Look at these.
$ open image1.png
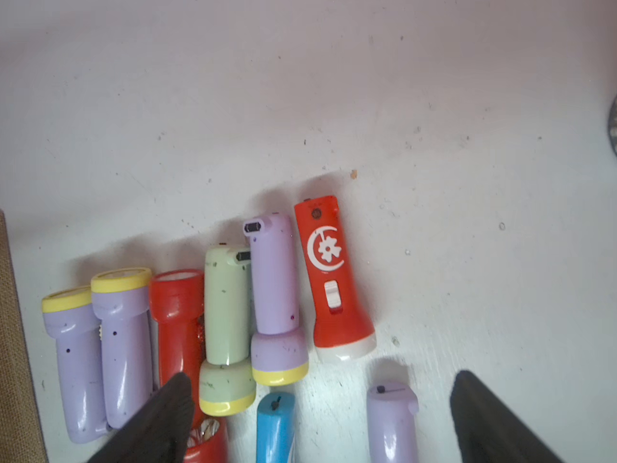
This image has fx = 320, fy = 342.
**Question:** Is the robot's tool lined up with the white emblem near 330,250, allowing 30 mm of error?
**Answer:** No

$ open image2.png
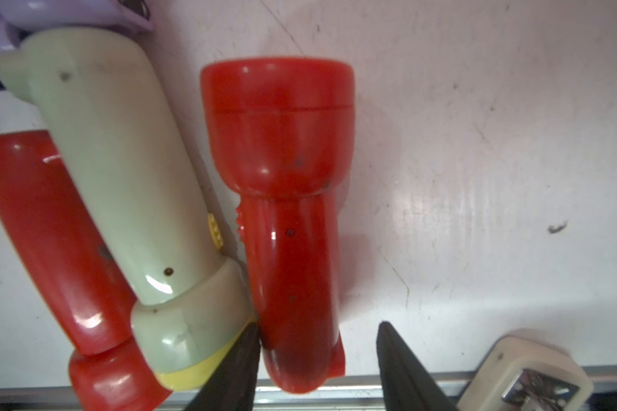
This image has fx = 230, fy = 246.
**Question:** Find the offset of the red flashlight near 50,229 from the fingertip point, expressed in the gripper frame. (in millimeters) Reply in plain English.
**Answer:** Go 107 mm left, 38 mm up and 14 mm forward.

